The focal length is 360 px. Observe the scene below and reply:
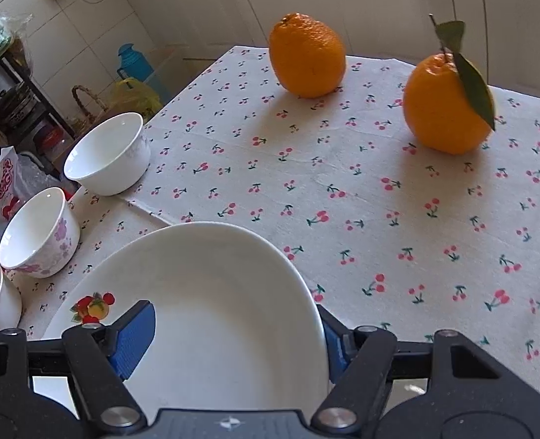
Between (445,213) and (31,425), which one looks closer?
(31,425)

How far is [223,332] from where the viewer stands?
0.489 feet

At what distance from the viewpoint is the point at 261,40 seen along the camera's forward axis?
1.340 metres

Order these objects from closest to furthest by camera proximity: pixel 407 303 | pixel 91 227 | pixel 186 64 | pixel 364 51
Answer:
pixel 407 303 < pixel 91 227 < pixel 364 51 < pixel 186 64

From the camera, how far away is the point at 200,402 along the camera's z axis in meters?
0.138

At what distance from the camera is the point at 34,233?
15.20 inches

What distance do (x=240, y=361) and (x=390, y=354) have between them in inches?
2.88

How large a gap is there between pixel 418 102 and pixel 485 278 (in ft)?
0.462

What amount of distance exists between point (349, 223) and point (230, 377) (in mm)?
174

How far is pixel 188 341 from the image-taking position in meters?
0.153

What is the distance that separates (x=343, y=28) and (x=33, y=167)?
1.171 meters

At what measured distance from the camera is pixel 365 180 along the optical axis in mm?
303

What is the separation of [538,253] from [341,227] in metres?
0.156

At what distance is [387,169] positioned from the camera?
301mm

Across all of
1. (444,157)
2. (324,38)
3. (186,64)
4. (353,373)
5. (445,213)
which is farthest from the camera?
(186,64)

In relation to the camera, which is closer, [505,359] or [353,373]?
[353,373]

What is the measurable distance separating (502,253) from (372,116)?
0.186 metres

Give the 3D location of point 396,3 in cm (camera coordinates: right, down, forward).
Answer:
(36.8, -59.4, 85.2)

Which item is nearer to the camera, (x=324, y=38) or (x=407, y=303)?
(x=407, y=303)

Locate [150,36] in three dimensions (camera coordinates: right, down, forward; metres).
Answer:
(-0.643, -1.030, 1.790)

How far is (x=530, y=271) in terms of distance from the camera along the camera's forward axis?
20.5cm

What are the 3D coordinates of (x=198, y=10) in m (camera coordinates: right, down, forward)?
(-0.287, -0.914, 1.397)

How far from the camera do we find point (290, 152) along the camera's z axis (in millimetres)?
353
